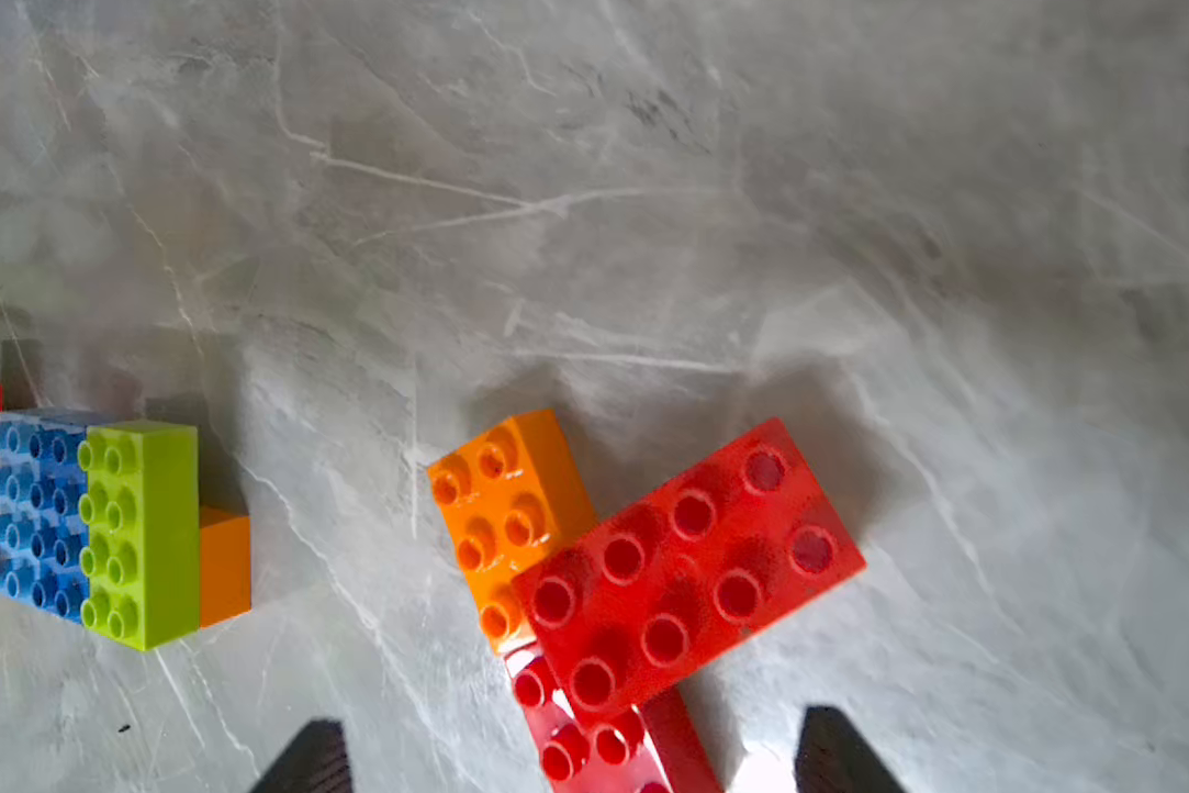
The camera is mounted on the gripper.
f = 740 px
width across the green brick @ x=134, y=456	4 centimetres
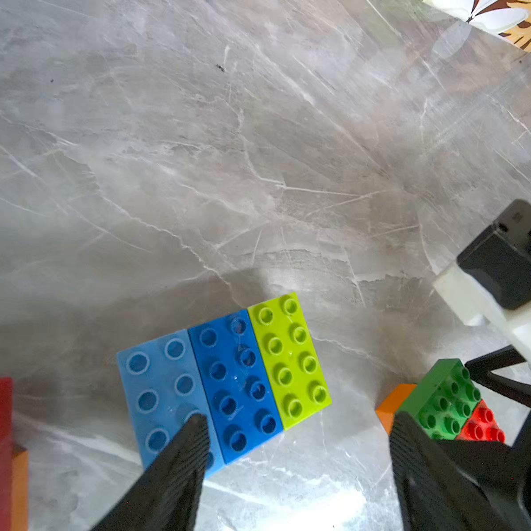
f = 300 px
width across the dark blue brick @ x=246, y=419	3 centimetres
